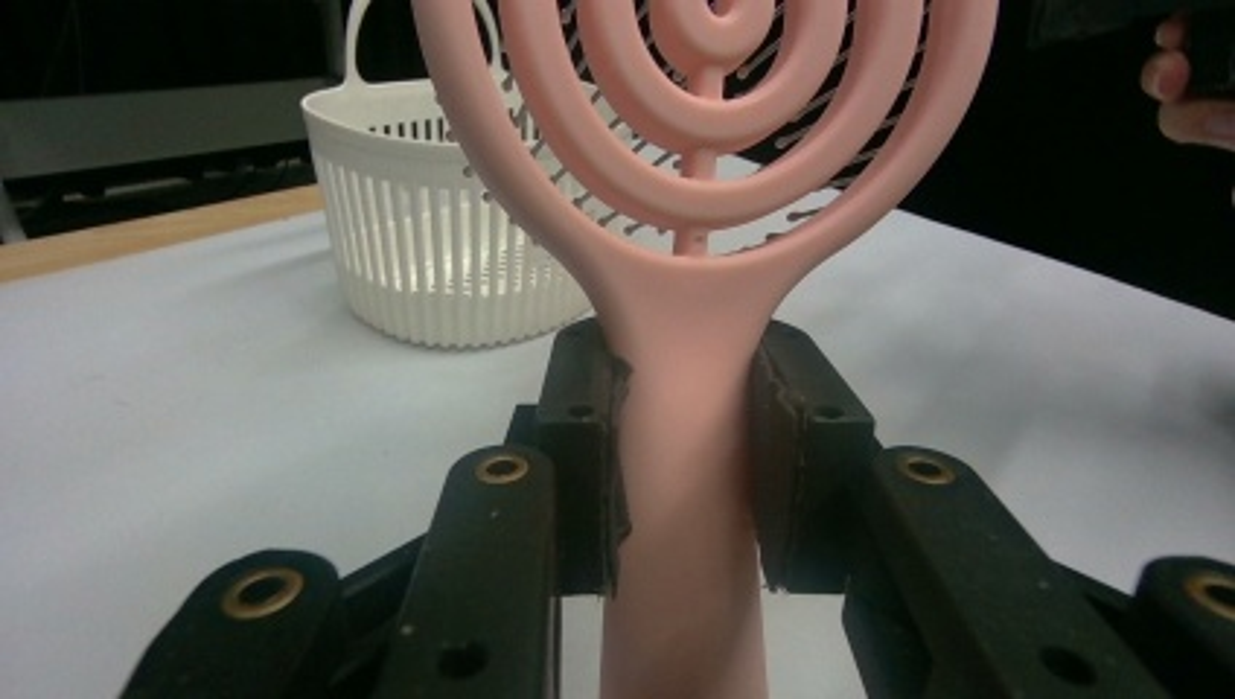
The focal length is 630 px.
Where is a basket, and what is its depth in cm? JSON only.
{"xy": [452, 283], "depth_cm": 28.2}
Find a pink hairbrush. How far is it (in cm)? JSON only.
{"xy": [688, 301], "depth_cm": 7.9}
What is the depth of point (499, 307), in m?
0.294
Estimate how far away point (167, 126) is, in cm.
148.6
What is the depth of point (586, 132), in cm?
7.3
